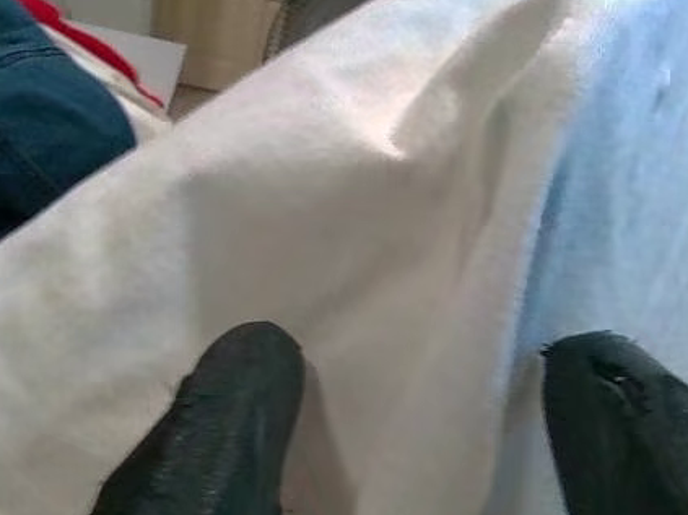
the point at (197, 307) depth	121 millimetres.
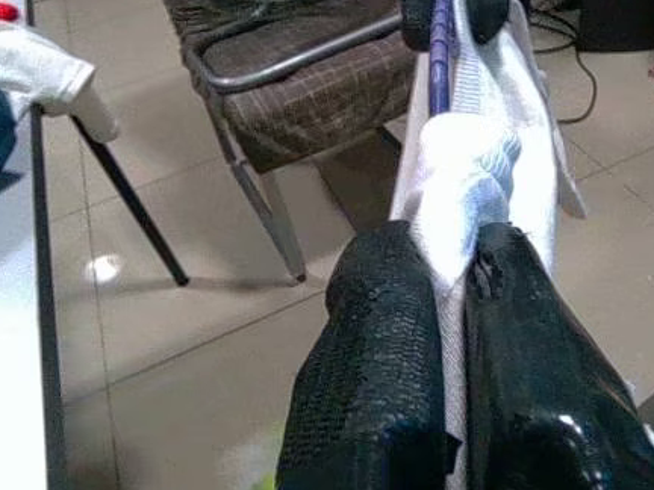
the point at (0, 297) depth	354 millimetres.
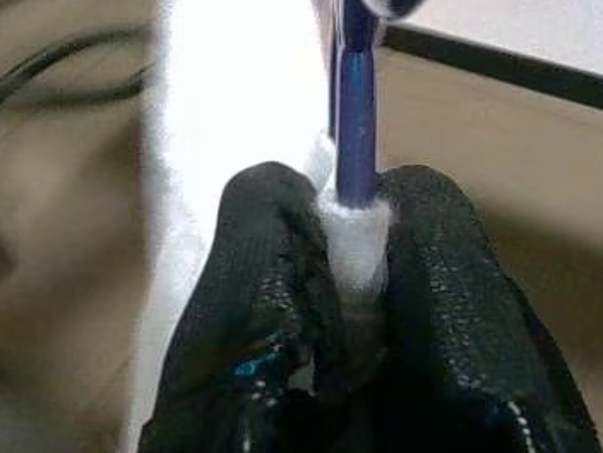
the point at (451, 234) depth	73 millimetres.
